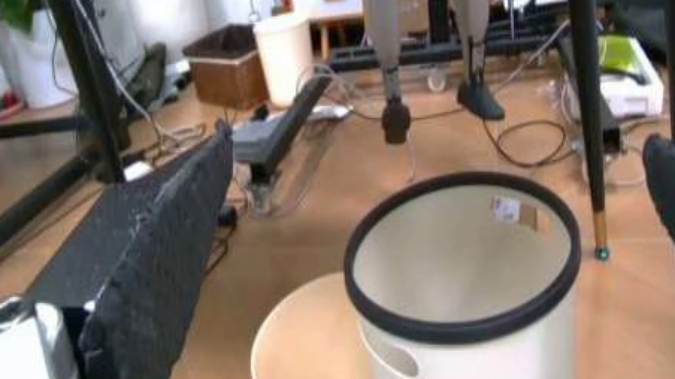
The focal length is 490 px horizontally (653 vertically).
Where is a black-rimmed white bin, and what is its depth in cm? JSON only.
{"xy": [462, 266], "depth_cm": 58.5}
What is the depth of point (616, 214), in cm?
119.4
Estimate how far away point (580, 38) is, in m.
0.914
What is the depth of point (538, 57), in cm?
202.7
